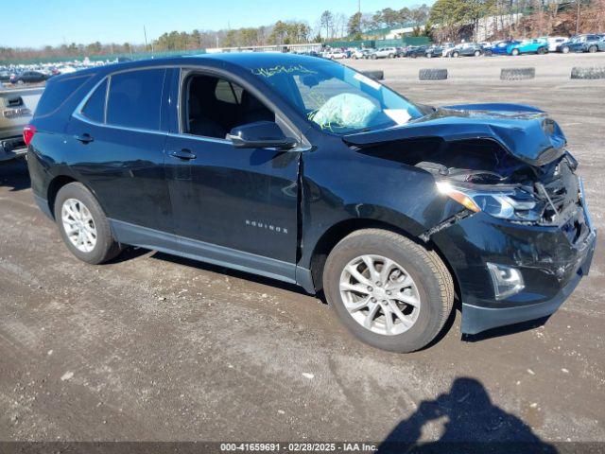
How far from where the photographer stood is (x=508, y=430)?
2.57 metres

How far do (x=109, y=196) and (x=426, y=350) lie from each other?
9.64ft

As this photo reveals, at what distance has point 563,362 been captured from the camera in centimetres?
307

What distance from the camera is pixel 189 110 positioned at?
3.87 meters

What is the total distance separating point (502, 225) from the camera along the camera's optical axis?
2742 mm

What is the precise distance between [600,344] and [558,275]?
2.49 ft

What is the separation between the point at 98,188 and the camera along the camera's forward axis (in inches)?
174

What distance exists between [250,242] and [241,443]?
1456mm

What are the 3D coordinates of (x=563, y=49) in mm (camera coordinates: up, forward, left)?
(18085, 50969, -26669)

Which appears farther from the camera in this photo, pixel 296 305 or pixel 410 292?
pixel 296 305

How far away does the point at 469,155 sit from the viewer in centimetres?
303

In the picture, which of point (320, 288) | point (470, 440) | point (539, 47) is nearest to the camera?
point (470, 440)

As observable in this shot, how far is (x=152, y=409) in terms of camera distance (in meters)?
2.84

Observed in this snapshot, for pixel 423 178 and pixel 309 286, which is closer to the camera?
pixel 423 178

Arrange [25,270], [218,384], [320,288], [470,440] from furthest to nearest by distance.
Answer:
[25,270]
[320,288]
[218,384]
[470,440]

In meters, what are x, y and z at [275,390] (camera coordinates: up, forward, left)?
(-0.96, 2.95, 0.16)

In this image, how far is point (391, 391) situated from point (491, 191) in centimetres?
127

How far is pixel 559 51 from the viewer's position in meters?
51.9

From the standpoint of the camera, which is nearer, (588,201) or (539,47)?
(588,201)

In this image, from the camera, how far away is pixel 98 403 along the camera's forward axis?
290cm

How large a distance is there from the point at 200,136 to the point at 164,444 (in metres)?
2.15

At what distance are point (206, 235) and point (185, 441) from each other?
5.41 feet

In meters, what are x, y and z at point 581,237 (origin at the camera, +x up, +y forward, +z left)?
(-0.07, 3.17, -1.77)
